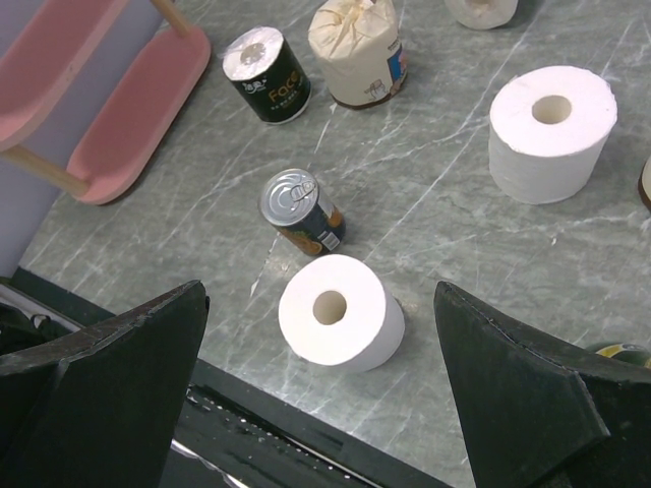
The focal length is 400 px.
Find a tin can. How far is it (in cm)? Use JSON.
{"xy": [295, 203], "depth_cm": 44.8}
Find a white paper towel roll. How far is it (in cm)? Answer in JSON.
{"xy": [554, 114], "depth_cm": 40.8}
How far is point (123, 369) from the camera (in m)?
0.092
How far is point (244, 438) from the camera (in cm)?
48.0
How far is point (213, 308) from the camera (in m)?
0.561
